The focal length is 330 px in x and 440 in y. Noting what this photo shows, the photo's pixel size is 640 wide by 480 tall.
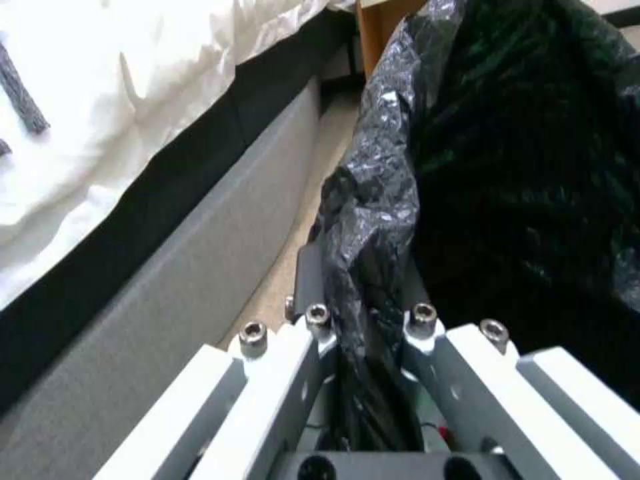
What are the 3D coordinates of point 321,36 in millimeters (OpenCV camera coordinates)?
(6, -503, 1080)

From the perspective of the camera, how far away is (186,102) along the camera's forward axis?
46.7 centimetres

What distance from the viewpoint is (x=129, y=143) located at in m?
0.38

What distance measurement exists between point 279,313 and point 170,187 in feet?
0.85

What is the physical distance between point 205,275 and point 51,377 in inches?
9.00

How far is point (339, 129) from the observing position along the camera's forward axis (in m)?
1.25

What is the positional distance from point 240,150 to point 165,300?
289mm

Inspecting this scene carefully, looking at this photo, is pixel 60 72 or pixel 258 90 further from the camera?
pixel 258 90

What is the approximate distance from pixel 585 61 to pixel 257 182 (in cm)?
56.8

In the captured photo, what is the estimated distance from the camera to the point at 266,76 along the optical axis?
2.477ft

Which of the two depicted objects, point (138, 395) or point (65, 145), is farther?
point (138, 395)

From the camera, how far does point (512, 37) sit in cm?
15.8

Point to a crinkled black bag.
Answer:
(373, 201)

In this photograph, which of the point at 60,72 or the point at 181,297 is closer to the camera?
the point at 60,72

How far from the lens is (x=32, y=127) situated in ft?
0.90

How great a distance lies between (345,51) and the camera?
1514 millimetres

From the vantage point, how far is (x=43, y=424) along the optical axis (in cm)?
35.3

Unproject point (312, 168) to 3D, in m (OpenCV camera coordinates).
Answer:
(-0.024, -0.169, 1.050)
